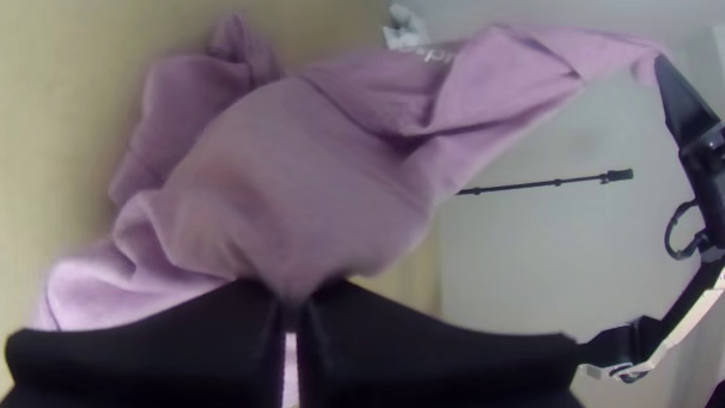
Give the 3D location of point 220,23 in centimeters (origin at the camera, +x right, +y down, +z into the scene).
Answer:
(-10.9, -14.3, 29.0)

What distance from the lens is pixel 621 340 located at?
489mm

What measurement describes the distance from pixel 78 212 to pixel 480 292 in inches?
70.71

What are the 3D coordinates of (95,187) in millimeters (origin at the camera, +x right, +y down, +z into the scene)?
(-144, -7, 191)

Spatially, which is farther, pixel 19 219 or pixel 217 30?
pixel 217 30

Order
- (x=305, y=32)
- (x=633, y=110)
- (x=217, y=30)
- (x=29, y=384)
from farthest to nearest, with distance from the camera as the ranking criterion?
(x=633, y=110) → (x=305, y=32) → (x=217, y=30) → (x=29, y=384)

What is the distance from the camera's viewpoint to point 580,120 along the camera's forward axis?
5.267 ft

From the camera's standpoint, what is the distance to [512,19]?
121.3 cm

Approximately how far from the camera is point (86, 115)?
0.608 feet

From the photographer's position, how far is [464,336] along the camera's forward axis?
0.180 ft

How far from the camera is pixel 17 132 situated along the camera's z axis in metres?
0.146

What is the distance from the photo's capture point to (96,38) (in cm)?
18.9

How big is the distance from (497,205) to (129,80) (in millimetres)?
1685

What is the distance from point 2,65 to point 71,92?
0.044 metres

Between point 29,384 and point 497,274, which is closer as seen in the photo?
point 29,384

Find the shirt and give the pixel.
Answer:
(306,182)

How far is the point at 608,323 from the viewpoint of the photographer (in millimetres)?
1553

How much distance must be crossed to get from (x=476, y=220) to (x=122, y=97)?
1.700 metres
